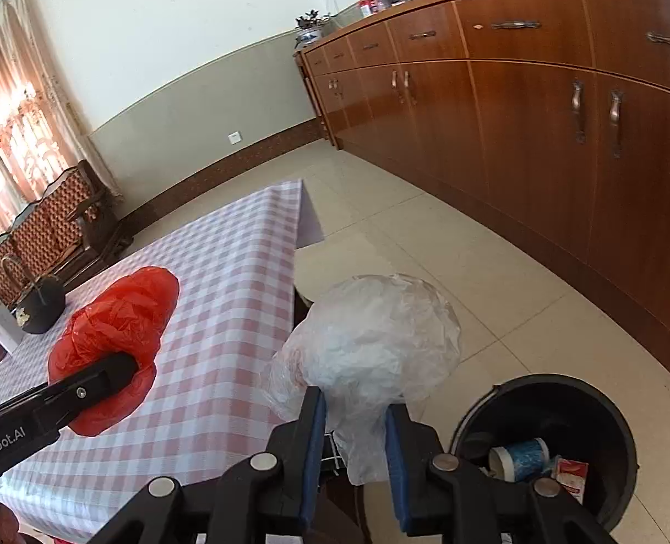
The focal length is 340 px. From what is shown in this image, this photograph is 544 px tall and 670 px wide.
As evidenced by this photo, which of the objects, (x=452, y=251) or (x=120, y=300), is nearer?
(x=120, y=300)

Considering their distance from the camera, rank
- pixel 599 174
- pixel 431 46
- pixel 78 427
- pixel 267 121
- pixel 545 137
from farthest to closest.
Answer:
pixel 267 121
pixel 431 46
pixel 545 137
pixel 599 174
pixel 78 427

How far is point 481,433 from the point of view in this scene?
0.396 meters

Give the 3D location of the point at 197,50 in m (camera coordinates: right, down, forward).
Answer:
(-1.068, -1.746, 2.063)

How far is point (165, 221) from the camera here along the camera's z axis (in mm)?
2483

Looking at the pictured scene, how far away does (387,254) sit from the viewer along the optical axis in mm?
1113

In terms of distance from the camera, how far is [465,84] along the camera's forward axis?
774mm

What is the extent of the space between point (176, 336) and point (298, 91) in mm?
2642

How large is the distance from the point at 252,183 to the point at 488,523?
2461 millimetres

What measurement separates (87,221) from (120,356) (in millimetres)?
2448

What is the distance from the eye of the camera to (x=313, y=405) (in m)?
0.099

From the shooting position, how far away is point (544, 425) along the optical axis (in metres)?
0.405

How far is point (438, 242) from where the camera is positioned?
1.078 metres

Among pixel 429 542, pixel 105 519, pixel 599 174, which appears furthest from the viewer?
pixel 599 174

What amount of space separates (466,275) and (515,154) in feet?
1.216

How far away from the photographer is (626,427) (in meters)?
0.258

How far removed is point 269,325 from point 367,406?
223 mm

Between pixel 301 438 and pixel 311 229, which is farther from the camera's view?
pixel 311 229

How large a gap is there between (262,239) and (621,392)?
2.439 feet

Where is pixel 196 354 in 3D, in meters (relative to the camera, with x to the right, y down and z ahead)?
(-0.126, 0.072, 0.282)

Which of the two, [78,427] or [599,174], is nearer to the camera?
[78,427]

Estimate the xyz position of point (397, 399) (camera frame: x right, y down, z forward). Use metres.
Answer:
(0.019, 0.040, 0.099)

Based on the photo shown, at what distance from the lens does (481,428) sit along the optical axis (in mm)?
389
